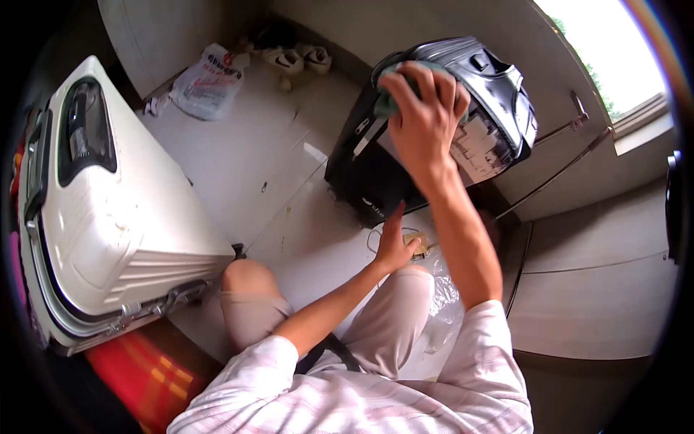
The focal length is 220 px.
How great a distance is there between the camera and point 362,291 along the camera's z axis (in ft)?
1.34

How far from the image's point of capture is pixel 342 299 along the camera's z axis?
0.40 m

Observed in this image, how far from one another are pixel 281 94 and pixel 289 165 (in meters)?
0.36

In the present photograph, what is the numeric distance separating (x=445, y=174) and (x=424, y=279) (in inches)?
11.87

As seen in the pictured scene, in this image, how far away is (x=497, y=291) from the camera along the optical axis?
0.872 ft

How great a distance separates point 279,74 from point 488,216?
3.995ft

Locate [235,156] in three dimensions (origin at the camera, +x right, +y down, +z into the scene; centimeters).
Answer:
(-43.7, -20.8, 77.6)

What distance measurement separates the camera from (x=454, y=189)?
0.26 meters

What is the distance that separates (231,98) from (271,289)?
861 millimetres

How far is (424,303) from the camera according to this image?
1.538ft

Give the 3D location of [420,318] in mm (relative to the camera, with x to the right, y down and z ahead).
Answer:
(179, 264, 469)

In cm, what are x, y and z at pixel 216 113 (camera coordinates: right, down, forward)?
(-55.8, -41.4, 76.9)

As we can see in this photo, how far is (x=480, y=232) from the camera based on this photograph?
26.6 cm

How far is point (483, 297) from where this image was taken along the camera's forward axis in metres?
0.27

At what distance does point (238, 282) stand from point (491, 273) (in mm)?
416

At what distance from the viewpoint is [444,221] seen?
279 mm

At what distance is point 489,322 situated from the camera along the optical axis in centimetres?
23.2
